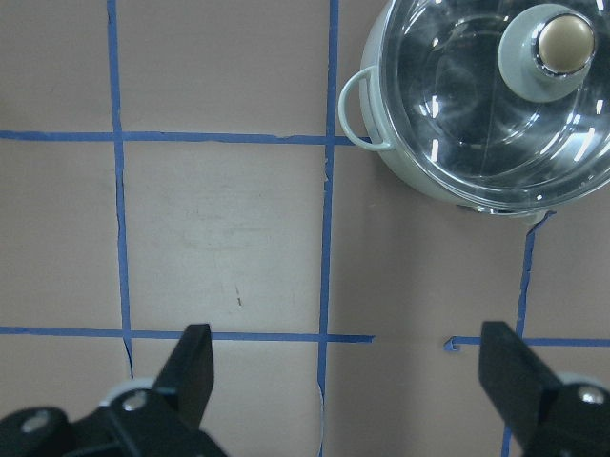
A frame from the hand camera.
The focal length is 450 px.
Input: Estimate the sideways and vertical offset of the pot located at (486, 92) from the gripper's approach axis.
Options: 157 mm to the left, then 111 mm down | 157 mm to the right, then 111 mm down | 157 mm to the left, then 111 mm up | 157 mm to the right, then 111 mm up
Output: 157 mm to the right, then 111 mm up
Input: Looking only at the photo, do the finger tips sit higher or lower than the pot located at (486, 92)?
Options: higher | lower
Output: lower
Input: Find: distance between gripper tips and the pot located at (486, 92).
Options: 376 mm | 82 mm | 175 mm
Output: 376 mm
